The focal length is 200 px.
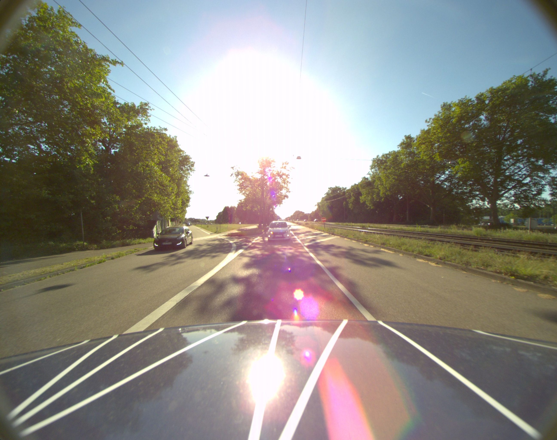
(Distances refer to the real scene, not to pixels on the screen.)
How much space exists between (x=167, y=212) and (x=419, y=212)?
52924 mm

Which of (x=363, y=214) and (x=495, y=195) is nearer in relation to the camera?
(x=495, y=195)

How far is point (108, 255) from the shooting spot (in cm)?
1146

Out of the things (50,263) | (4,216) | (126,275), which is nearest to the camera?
(126,275)

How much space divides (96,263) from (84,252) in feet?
21.1

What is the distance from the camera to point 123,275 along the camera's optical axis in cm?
673

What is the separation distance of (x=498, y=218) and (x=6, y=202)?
164 ft

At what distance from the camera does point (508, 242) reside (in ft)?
36.8

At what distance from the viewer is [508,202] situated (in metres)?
27.2

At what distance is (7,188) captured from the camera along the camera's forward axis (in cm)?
1114

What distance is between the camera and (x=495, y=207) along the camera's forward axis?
88.7ft

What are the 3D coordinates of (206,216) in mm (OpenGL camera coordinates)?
(-20407, 1670, -54682)

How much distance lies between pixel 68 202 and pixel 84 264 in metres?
8.39

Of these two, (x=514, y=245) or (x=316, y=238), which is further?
(x=316, y=238)

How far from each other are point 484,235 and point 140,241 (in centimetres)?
2681

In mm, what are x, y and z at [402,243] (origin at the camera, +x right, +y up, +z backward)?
(5869, -1037, -9314)

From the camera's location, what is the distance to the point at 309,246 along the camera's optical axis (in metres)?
11.8

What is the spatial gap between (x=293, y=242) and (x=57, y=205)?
16125 millimetres

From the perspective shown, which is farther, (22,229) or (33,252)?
(22,229)

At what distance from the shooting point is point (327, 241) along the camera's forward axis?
1415 cm

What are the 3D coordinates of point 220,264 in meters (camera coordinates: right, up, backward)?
(-2.35, -1.67, -7.80)

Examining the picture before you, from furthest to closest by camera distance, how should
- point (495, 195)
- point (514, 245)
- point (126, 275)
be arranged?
point (495, 195)
point (514, 245)
point (126, 275)

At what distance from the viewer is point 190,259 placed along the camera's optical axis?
9.16 metres
